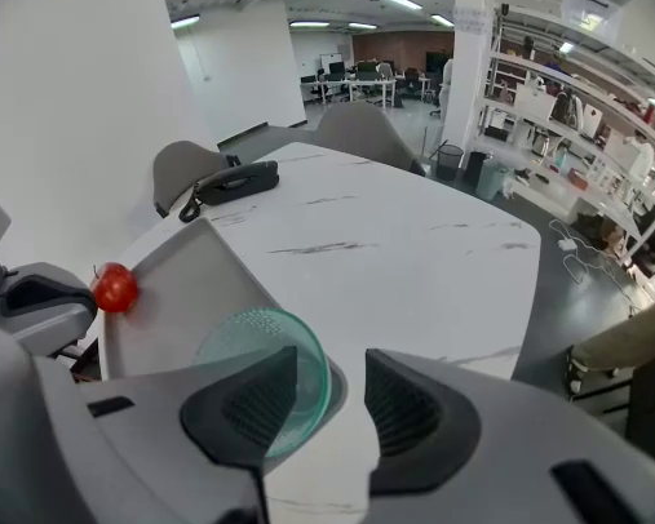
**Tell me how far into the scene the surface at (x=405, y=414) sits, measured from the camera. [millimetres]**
Roughly 64 mm from the viewpoint.

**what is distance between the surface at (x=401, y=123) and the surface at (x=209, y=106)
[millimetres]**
Somewhere around 3712 mm.

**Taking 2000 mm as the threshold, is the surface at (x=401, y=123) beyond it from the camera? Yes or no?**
Yes.

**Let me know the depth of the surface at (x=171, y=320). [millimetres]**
Looks like 231 mm.

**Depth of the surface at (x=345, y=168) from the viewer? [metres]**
Its depth is about 0.426 m.

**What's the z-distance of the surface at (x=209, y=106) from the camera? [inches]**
Somewhere near 99.0 in.

